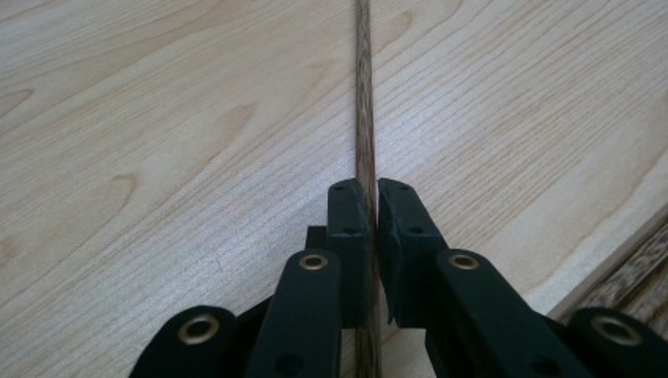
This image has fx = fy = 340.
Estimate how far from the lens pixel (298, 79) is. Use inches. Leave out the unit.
5.5
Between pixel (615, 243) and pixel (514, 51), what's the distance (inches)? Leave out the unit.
3.3
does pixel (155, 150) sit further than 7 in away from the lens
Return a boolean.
False
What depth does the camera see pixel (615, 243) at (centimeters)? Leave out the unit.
10.9
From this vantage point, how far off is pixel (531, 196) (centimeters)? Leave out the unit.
11.7
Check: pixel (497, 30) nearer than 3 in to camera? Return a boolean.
False
